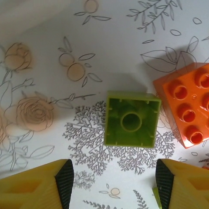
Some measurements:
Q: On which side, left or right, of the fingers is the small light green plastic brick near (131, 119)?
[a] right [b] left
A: a
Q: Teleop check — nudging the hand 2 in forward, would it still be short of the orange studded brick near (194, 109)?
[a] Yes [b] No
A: b
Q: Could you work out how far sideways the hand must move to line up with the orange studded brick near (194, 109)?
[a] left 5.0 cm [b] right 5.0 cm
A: b
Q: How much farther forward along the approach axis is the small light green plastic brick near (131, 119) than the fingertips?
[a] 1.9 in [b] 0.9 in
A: b
